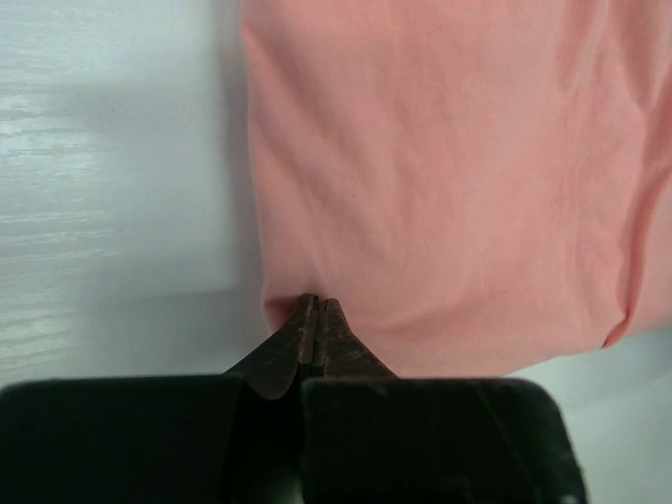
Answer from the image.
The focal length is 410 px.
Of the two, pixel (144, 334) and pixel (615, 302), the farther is pixel (615, 302).
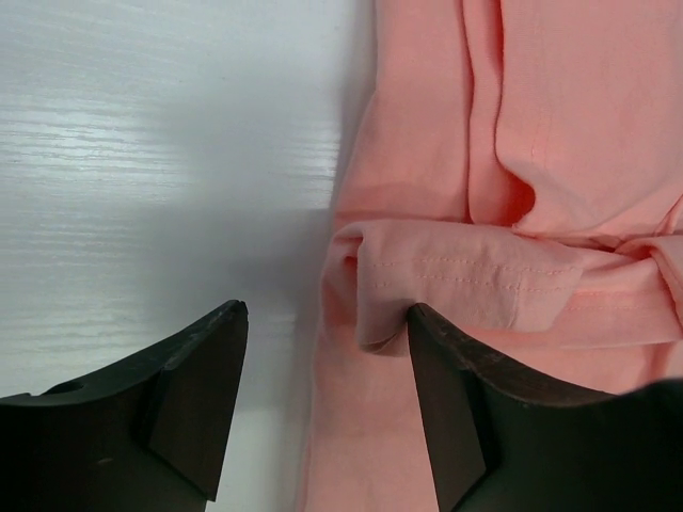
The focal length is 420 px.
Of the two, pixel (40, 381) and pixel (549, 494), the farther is pixel (40, 381).
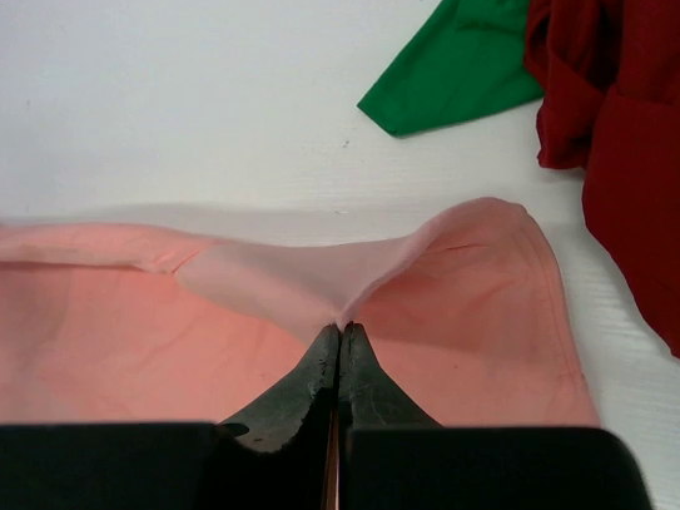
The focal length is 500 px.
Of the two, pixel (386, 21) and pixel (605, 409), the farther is pixel (386, 21).
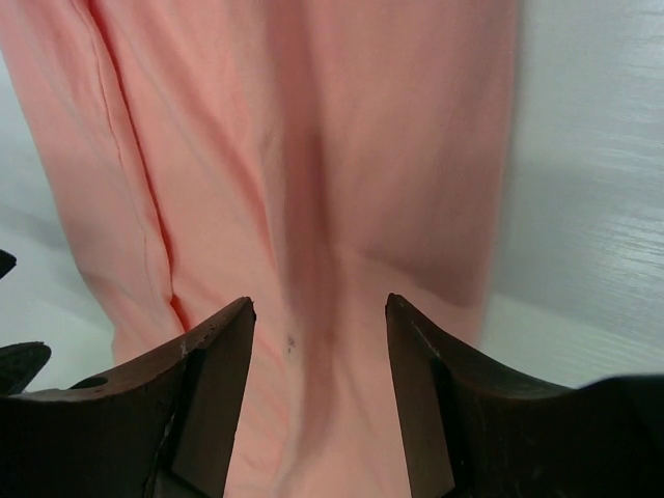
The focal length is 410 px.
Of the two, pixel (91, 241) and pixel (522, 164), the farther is pixel (91, 241).
